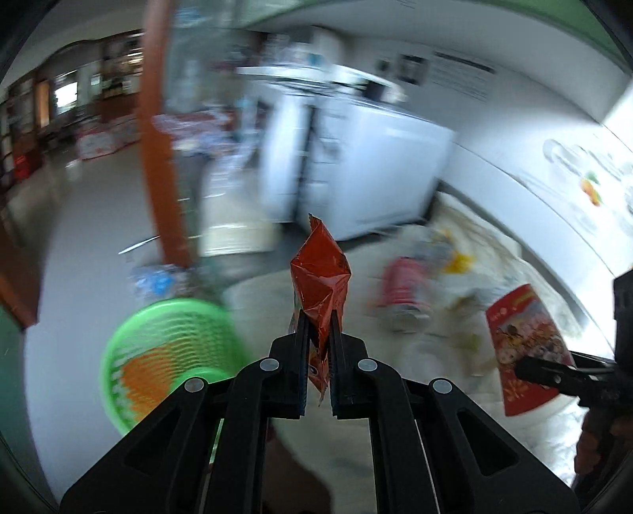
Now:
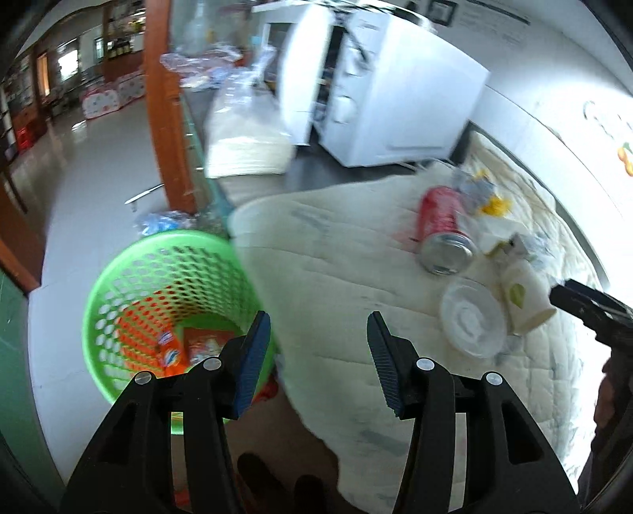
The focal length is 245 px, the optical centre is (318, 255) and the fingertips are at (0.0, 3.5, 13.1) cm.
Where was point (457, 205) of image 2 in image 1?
[412, 275]
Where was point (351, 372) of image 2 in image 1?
[326, 415]
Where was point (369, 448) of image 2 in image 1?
[345, 472]
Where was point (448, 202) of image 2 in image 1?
[405, 274]
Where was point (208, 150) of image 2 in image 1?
[202, 231]
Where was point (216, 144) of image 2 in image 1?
[209, 229]
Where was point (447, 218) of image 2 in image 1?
[402, 290]
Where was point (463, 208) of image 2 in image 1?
[421, 275]
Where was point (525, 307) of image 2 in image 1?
[482, 352]
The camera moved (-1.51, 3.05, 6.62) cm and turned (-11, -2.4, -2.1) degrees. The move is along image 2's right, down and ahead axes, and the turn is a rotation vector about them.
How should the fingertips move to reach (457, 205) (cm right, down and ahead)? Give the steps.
Same point in image 1: (412, 275)
Lens distortion: too large to triangulate
Estimated depth ≈ 25.0 cm
Right of the camera ≈ 16.3 cm
Down from the camera ≈ -5.9 cm
Offset = (right, down, depth) - fingertips = (16.3, -5.9, 25.0) - (0.0, 3.5, 13.1) = (16.3, -9.4, 11.9) cm
Between the fingers? no
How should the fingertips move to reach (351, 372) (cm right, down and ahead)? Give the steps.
Same point in image 1: (326, 415)
Lens distortion: too large to triangulate
Estimated depth ≈ 18.3 cm
Right of the camera ≈ 2.7 cm
Down from the camera ≈ 9.6 cm
Offset = (right, down, depth) - fingertips = (2.7, 9.6, 18.3) - (0.0, 3.5, 13.1) = (2.7, 6.1, 5.2) cm
Between the fingers? no
